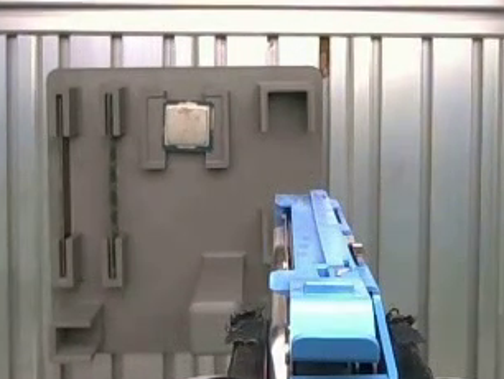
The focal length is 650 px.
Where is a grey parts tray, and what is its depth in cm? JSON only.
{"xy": [172, 160], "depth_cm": 48.8}
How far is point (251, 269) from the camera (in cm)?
49.5
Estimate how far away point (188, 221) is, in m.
0.490
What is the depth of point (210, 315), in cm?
35.7
